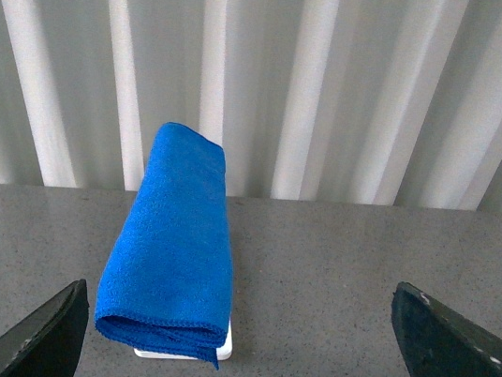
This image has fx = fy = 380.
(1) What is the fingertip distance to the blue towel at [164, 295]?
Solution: 7.7 in
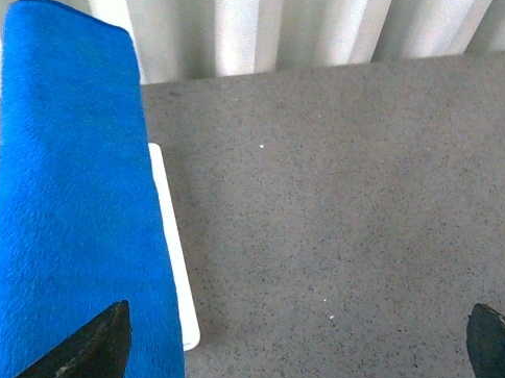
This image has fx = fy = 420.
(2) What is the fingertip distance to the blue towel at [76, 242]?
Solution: 7.3 in
